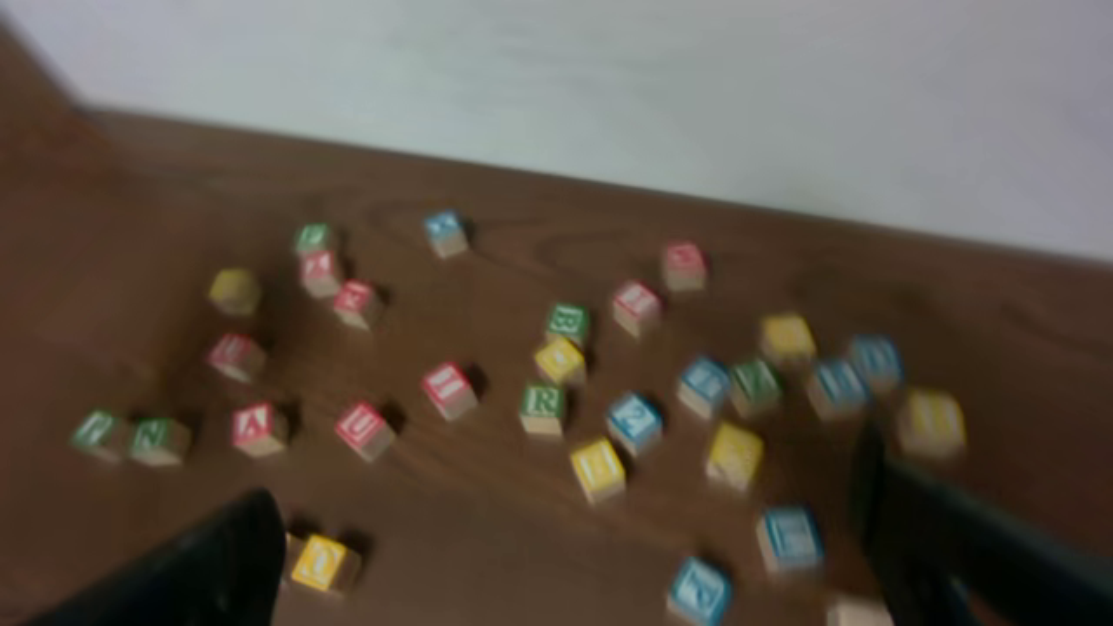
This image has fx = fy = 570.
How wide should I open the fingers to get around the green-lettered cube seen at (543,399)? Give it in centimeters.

3.3 centimeters

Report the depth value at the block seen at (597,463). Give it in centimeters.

40.5 centimeters

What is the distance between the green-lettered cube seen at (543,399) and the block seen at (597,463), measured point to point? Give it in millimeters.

65 millimeters

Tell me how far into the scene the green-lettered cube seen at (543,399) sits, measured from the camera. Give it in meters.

0.436 meters

